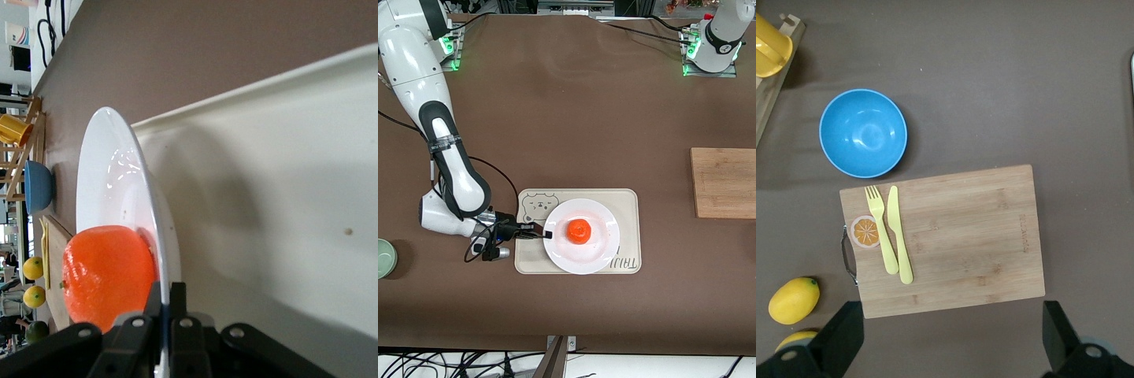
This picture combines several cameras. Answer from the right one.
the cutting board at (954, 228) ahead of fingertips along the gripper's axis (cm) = 36.0
